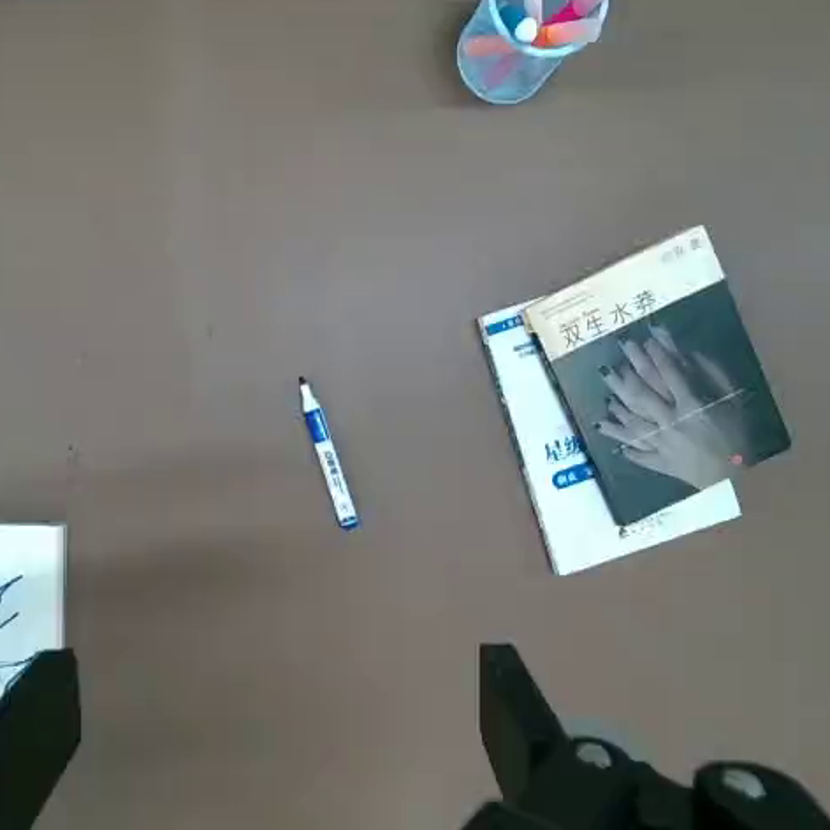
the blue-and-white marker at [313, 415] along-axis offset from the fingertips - 42.9 centimeters
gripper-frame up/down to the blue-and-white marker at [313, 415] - up 0.1 centimeters
